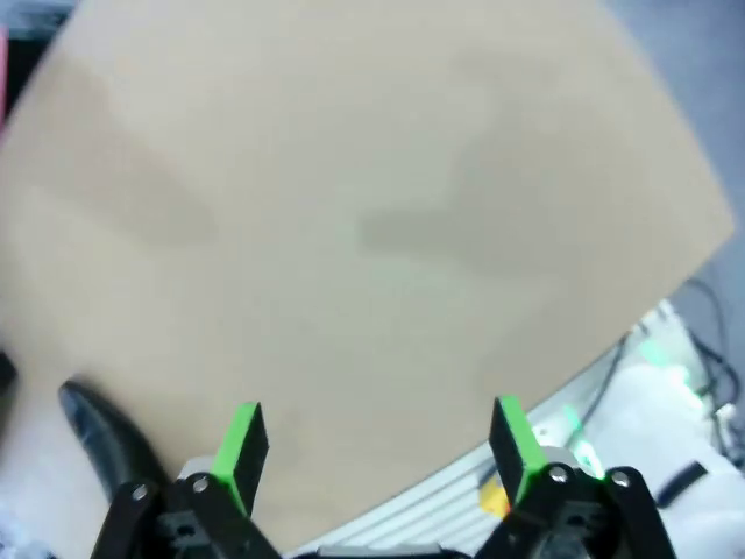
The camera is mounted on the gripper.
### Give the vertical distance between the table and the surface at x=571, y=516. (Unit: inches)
~9.7 inches

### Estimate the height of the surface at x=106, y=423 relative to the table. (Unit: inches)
~1.3 inches

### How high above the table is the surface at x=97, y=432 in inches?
~1.6 inches

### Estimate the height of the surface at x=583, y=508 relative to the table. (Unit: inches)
~9.7 inches

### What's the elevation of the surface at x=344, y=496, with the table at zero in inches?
~0.0 inches

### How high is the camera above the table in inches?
~12.4 inches

